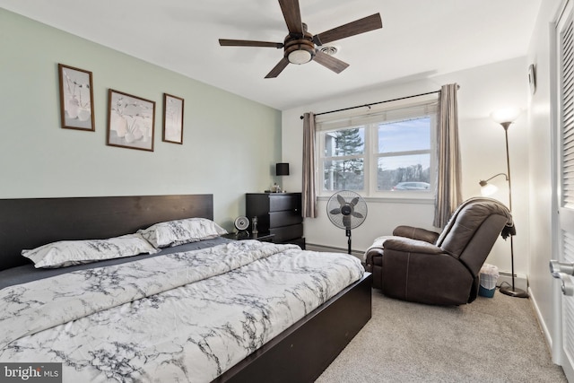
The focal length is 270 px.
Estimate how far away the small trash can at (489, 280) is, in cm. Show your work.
Edge pixels: (491, 264), (484, 297)
Physical size ≈ 33.2 cm
Apparent size = √((491 - 484)² + (297 - 264)²) = 34 px
Distance from the camera = focal length × physical size / apparent size = 270 × 33.2 / 34 = 263.6 cm
